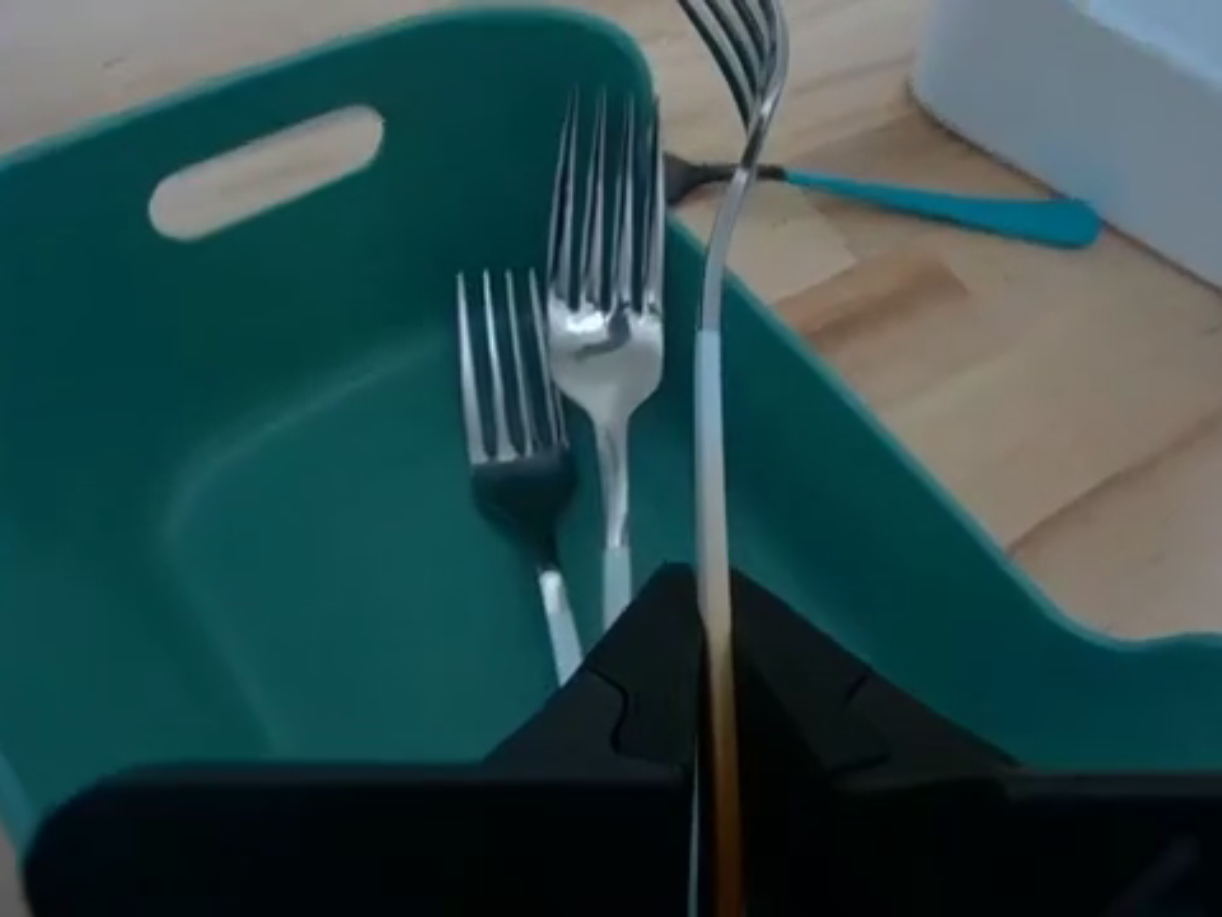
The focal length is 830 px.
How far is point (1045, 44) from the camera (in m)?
0.246
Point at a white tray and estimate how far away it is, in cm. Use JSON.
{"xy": [1162, 103], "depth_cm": 23.9}
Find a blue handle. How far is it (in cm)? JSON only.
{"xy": [1060, 220], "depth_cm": 27.5}
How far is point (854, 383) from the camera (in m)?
0.233
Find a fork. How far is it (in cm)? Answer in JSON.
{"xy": [520, 469], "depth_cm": 18.4}
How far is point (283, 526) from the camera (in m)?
0.180
